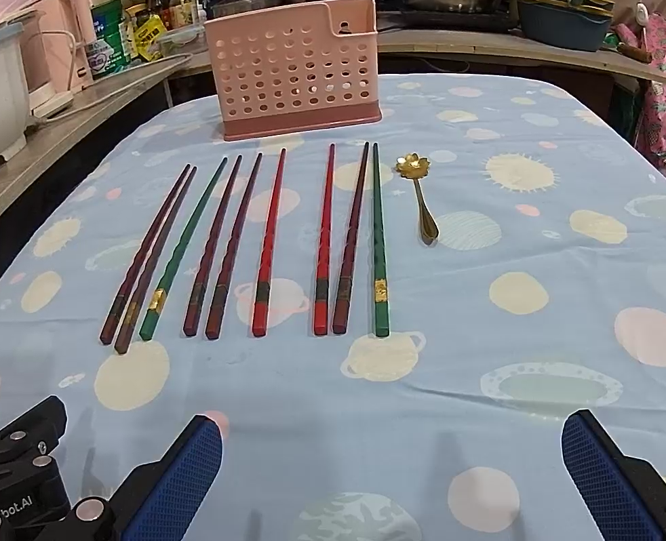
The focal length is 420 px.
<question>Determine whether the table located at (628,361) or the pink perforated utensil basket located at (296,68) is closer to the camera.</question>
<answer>The table</answer>
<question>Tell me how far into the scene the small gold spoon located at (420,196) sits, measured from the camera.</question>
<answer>Approx. 323 millimeters</answer>
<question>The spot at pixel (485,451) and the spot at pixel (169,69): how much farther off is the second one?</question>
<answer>Approx. 512 millimeters</answer>
